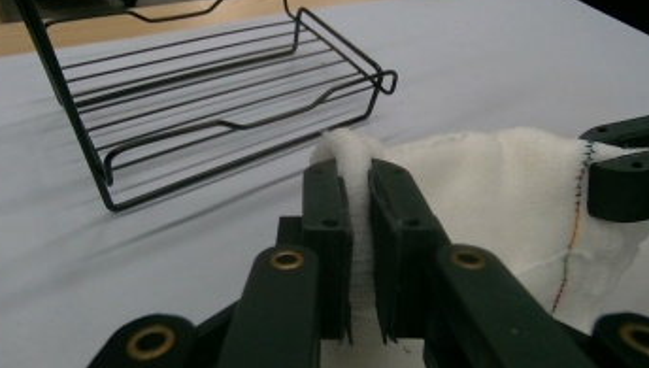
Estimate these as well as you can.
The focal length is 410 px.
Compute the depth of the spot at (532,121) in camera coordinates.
~14.2in.
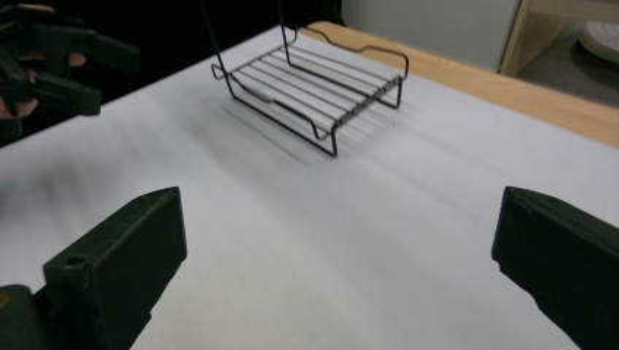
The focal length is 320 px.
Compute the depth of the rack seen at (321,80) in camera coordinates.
~17.2in.
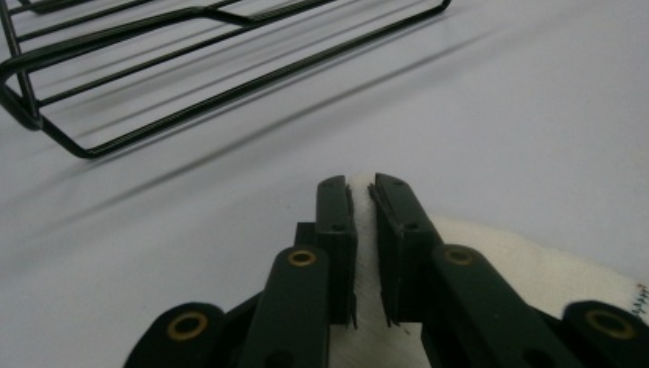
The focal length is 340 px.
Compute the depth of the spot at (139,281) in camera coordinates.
~4.7in.
